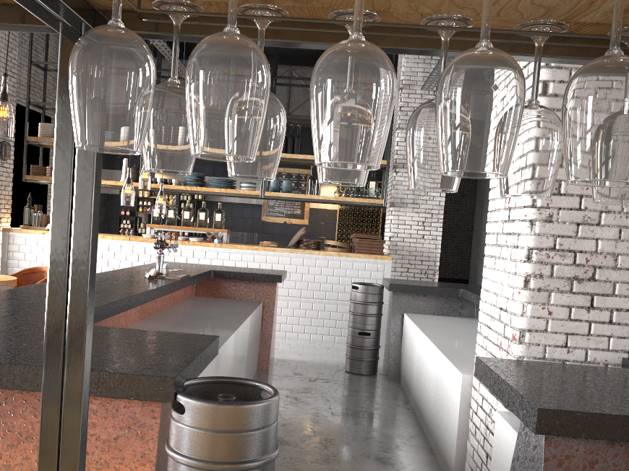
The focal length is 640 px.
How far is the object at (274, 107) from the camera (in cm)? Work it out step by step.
Opposite edges: (267, 4), (253, 180)
True size ≈ 28.7 cm
Size in the image = √((267 − 253)² + (180 − 4)²) = 177 px
Distance from the camera = focal length × true size / size in the image = 640 × 28.7 / 177 = 103.8 cm
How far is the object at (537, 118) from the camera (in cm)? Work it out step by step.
Opposite edges: (545, 20), (528, 195)
True size ≈ 28.1 cm
Size in the image = √((545 − 528)² + (195 − 20)²) = 176 px
Distance from the camera = focal length × true size / size in the image = 640 × 28.1 / 176 = 102.2 cm
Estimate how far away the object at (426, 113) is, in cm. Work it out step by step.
Opposite edges: (444, 14), (431, 191)
True size ≈ 28.5 cm
Size in the image = √((444 − 431)² + (191 − 14)²) = 177 px
Distance from the camera = focal length × true size / size in the image = 640 × 28.5 / 177 = 103.1 cm
